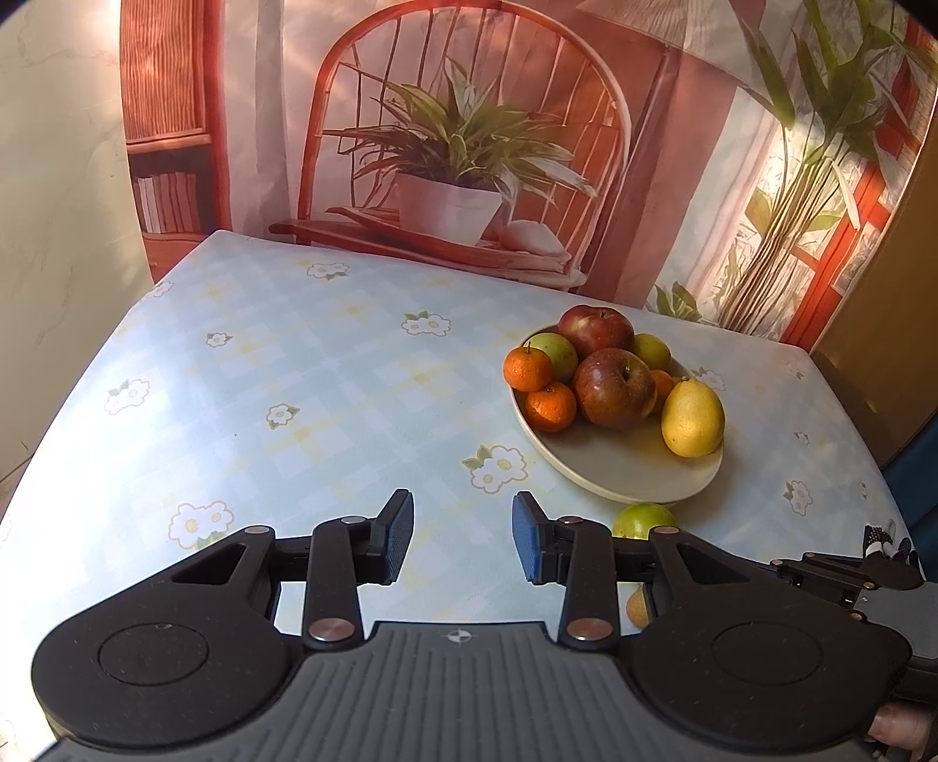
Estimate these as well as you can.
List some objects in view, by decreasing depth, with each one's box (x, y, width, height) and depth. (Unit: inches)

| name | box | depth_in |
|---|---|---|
| green apple | [632, 334, 39, 37] | 14.5 |
| red apple | [558, 304, 76, 56] | 13.8 |
| green apple | [525, 332, 54, 52] | 13.2 |
| white bowl | [509, 389, 214, 115] | 12.8 |
| yellow pear | [661, 379, 64, 79] | 12.1 |
| red apple | [573, 348, 83, 82] | 12.0 |
| green apple | [611, 503, 68, 37] | 9.9 |

